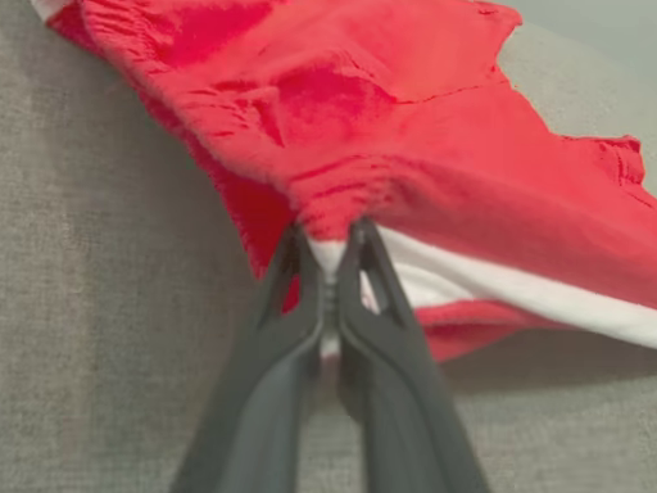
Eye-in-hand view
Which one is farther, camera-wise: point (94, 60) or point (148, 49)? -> point (94, 60)
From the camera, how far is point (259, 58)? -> 18.5 centimeters
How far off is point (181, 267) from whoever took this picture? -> 18.4 centimeters
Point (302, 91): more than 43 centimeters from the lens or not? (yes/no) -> no
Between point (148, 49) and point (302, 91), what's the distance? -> 4.6 centimeters
